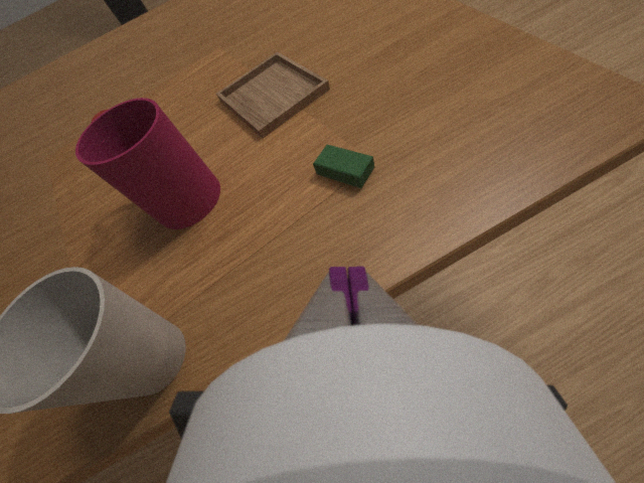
[request] Please tell me the depth of the cup near (63,331) as seen from the camera.
A) 1851 millimeters
B) 463 millimeters
C) 926 millimeters
D) 232 millimeters
[reply] D
[request] Given 130 millimeters, is the mug near (150,163) nearer the camera than that?
A) Yes
B) No
[reply] B
[request] Estimate the camera's range to the tray near (273,93).
A) 420 millimeters
B) 747 millimeters
C) 236 millimeters
[reply] A
[request] Depth comparison between the surface at (358,147) and the surface at (66,110): which is farther?
A) the surface at (358,147)
B) the surface at (66,110)
[reply] B
[request] Find the depth of the block near (344,165).
A) 3010 millimeters
B) 1401 millimeters
C) 304 millimeters
D) 652 millimeters
[reply] C
[request] Which is further off, the surface at (553,224) or the surface at (308,205)?
A) the surface at (308,205)
B) the surface at (553,224)
[reply] B
[request] I'd like the distance from the camera to the surface at (245,127).
A) 580 millimeters
B) 403 millimeters
[reply] B
